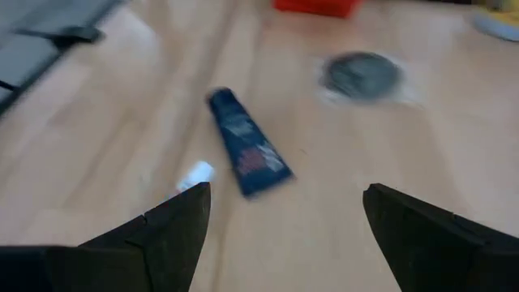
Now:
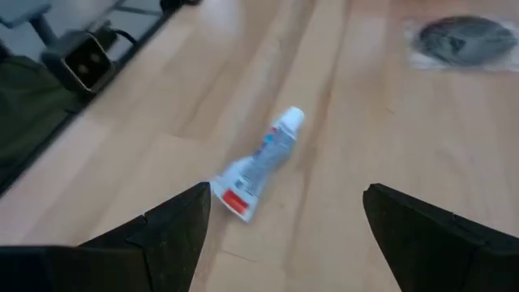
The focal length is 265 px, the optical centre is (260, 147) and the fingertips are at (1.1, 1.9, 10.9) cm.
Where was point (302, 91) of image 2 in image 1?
[213, 138]
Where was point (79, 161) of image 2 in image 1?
out of view
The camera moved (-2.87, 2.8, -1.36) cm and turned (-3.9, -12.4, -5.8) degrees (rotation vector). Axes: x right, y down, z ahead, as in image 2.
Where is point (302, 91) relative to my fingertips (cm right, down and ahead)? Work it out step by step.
Same point in image 1: (213, 138)
Lens distortion: small
With the camera's turn undone = (213, 138) rotated by (3.9, 12.4, 5.8) degrees = (273, 118)
Parallax in x = 273 - 302 = -29 px
Pixels from centre = 273 - 260 = 13 px
Depth = (focal length × move right - pixels from centre × move ahead) / parallax = (265 × (-2.87) - 13 × (-1.36)) / (-29) = (-760.55 - (-17.68)) / (-29) = -742.87 / (-29) = 25.6 cm
Right of the camera = (x - centre x) × depth / focal length = (302 - 260) × 25.6 / 265 = 4.1 cm
Down from the camera = (y - centre y) × depth / focal length = (91 - 147) × 25.6 / 265 = -5.4 cm
Offset = (right, down, depth) - fingertips = (4.1, -5.4, 25.6) - (1.1, 1.9, 10.9) = (3.0, -7.3, 14.7) cm
Between the fingers? no
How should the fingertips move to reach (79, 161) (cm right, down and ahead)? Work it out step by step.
Same point in image 1: out of view, so can't triangulate
Depth by eye ≈ 22.7 cm
Right of the camera ≈ -15.8 cm
Down from the camera ≈ 1.2 cm
Offset = (right, down, depth) - fingertips = (-15.8, 1.2, 22.7) - (1.1, 1.9, 10.9) = (-16.9, -0.7, 11.8) cm
Between the fingers? no
